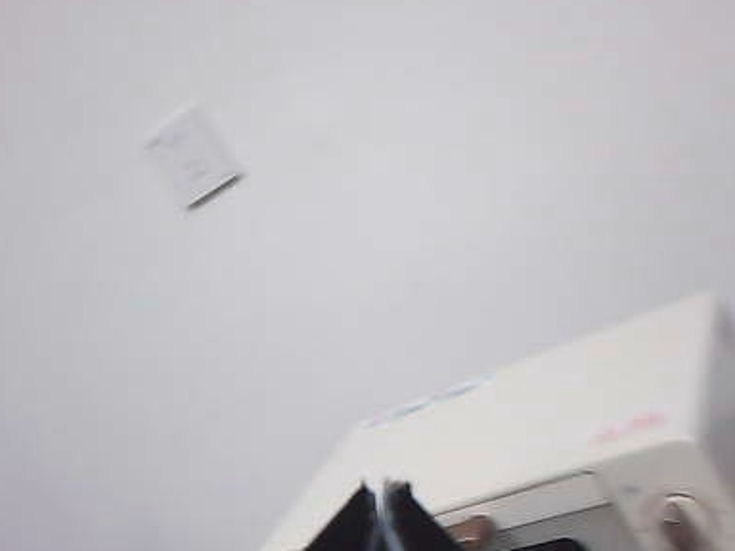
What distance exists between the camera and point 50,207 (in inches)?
40.85

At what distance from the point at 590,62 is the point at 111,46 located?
1.631 feet

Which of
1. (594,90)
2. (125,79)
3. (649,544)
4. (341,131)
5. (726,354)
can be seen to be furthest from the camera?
(125,79)

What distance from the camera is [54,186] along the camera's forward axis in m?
1.027

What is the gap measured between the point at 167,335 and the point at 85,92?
29.1cm

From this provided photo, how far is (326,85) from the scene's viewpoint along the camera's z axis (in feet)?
2.875

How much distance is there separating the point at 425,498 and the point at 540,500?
0.083 meters

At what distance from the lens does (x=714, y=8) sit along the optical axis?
2.411ft

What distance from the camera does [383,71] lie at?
85.3 cm

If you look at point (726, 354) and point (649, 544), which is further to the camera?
point (726, 354)

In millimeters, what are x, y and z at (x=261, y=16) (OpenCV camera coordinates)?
(-104, -254, 875)

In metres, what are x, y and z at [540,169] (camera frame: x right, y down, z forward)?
(0.166, -0.101, 0.833)

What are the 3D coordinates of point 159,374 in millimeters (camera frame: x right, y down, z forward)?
(-259, 124, 1078)

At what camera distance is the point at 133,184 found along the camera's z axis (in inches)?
39.05

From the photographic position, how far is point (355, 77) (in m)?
0.865

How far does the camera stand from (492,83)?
0.821m

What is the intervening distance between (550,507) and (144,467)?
757 mm

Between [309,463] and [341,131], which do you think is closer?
[341,131]

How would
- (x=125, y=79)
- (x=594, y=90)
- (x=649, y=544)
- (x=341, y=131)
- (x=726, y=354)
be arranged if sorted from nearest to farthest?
(x=649, y=544)
(x=726, y=354)
(x=594, y=90)
(x=341, y=131)
(x=125, y=79)

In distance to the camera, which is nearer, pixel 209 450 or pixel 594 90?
pixel 594 90

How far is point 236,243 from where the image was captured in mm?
976

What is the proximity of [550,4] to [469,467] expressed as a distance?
432 millimetres

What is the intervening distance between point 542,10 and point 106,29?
0.456 meters
